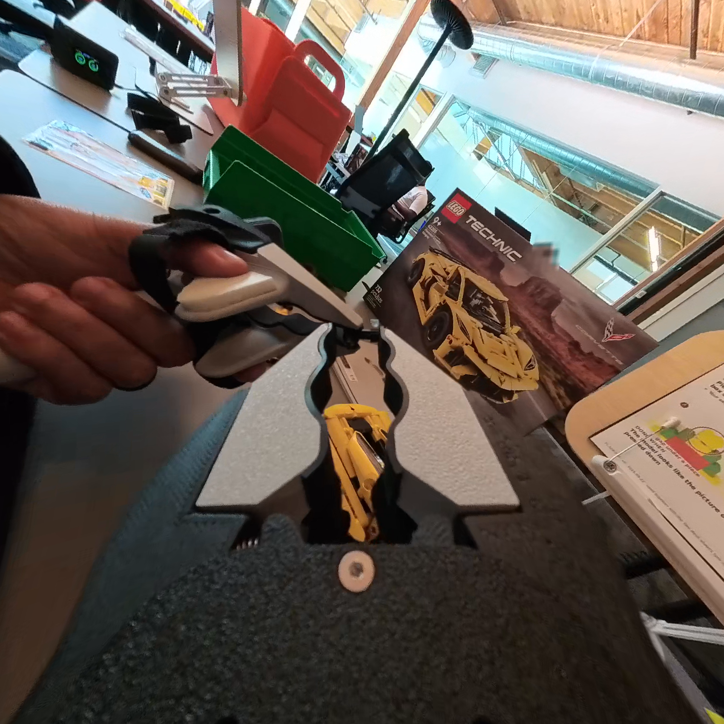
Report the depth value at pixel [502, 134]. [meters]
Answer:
4.533m or so.
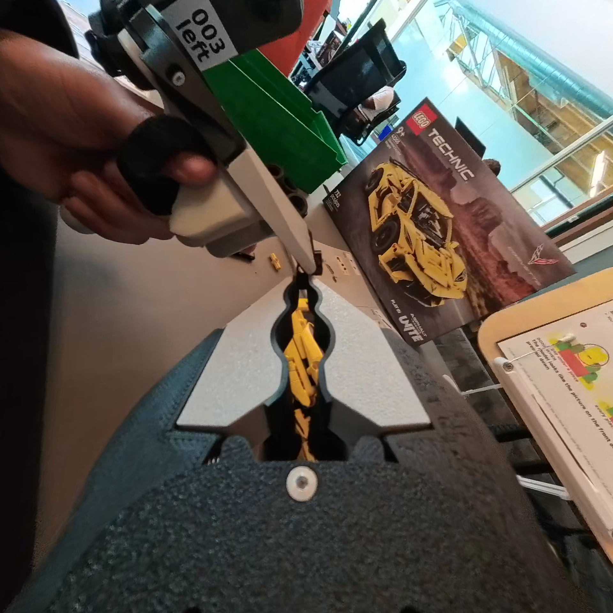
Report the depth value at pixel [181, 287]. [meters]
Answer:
0.241m or so.
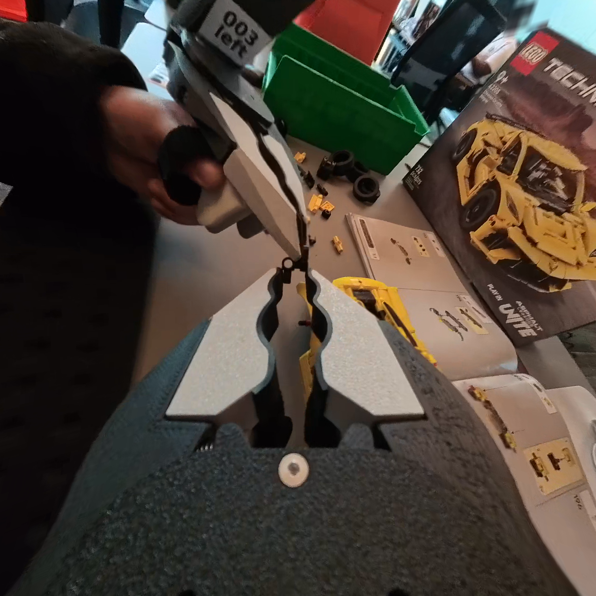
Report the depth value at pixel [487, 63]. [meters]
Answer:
2.447m or so.
